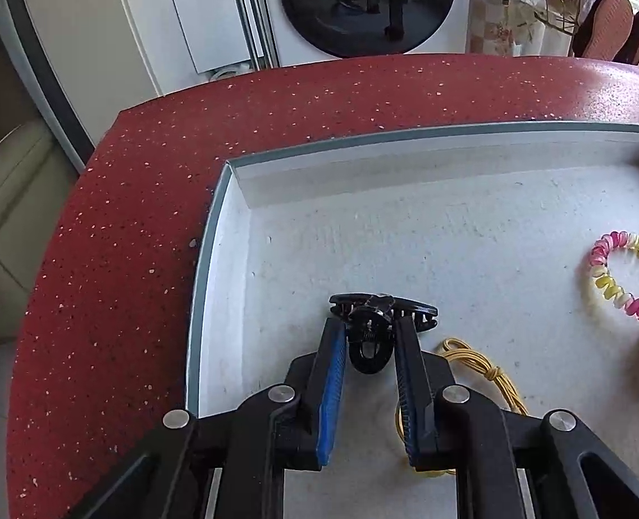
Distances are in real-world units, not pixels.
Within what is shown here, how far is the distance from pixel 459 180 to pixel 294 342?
0.118 m

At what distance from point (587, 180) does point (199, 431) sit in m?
0.223

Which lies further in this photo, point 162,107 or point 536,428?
point 162,107

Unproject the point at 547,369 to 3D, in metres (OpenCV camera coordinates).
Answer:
(0.089, 0.046, 0.112)

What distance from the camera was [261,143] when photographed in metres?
0.228

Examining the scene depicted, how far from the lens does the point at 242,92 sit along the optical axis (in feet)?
0.905

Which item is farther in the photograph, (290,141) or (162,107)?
(162,107)

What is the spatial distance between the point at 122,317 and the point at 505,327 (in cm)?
19.2

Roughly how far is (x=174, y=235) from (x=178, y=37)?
906mm

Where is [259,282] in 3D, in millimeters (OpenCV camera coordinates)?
(-29, 11, 162)

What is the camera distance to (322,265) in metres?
0.160

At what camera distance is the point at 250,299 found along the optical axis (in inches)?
6.19

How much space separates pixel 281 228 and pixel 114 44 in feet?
2.404

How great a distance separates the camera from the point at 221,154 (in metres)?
0.230

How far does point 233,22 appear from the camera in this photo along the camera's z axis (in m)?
0.808

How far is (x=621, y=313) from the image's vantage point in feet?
0.372

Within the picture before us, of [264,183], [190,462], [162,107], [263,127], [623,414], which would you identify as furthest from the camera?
[162,107]

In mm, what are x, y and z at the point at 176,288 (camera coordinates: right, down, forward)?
(-76, 16, 173)

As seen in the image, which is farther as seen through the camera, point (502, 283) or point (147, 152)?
point (147, 152)

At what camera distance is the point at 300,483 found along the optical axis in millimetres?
110

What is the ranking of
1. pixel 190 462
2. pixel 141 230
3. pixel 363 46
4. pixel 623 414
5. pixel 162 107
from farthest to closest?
pixel 363 46
pixel 162 107
pixel 141 230
pixel 623 414
pixel 190 462

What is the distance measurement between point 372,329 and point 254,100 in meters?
0.225

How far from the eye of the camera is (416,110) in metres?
0.222
